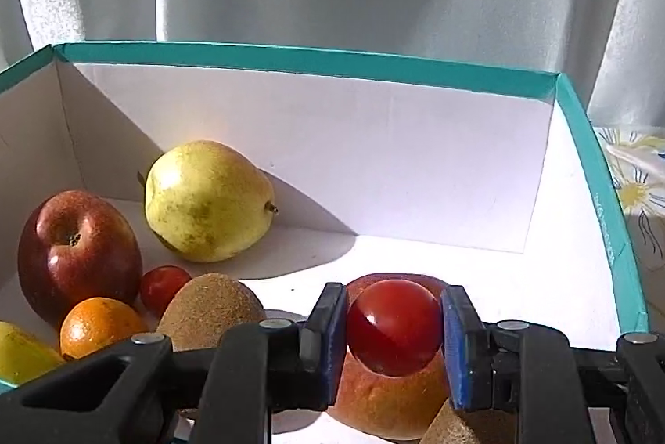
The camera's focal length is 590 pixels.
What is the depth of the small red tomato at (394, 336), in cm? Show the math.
Actual span ≈ 2.3 cm
Endpoints: (394, 279), (394, 376)
Span in the image = 376 − 279 = 97 px
Depth = focal length × actual span ÷ span in the image = 590 × 2.3 ÷ 97 = 14.0 cm
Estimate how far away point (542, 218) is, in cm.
28.9
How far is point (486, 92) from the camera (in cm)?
27.1
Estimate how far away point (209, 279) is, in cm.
24.2
